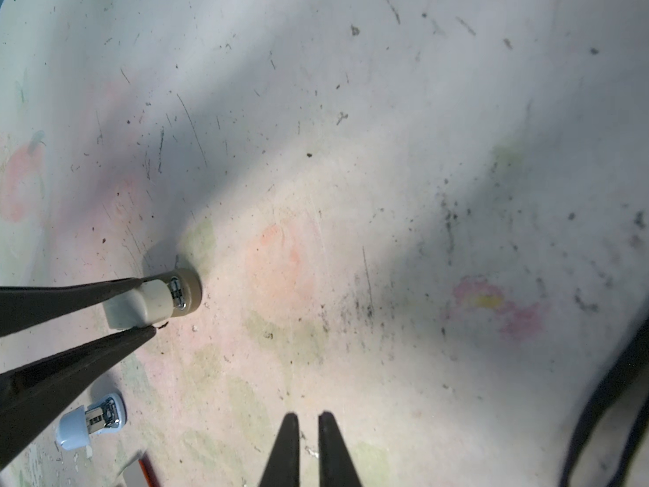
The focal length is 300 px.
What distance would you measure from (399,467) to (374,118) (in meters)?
0.134

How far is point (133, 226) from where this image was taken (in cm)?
21.3

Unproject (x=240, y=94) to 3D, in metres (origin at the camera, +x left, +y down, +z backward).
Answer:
(0.045, -0.073, -0.159)

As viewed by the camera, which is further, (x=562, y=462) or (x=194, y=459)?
(x=194, y=459)

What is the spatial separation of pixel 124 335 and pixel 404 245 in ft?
0.459

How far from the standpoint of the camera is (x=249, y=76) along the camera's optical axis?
0.511ft

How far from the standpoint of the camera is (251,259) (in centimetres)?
15.7

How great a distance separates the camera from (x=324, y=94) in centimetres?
13.5

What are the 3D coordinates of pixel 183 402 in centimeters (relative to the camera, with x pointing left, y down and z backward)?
(9.5, 10.0, -18.9)

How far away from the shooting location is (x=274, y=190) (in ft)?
0.490

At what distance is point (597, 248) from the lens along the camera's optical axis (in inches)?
3.67

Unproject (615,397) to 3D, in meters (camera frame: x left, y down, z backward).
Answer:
(-0.084, 0.042, -0.090)

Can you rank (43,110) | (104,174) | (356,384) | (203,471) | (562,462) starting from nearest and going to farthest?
(562,462)
(356,384)
(203,471)
(104,174)
(43,110)

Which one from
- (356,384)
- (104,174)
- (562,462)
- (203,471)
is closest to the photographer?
(562,462)

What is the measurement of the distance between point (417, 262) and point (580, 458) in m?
0.074

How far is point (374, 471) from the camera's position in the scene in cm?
12.6

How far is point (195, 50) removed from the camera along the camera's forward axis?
17.5 centimetres

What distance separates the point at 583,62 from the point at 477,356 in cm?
9.0

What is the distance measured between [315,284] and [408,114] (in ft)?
0.250

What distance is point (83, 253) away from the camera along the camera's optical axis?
0.253 m

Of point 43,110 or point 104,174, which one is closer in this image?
point 104,174

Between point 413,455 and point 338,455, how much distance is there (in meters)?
0.063
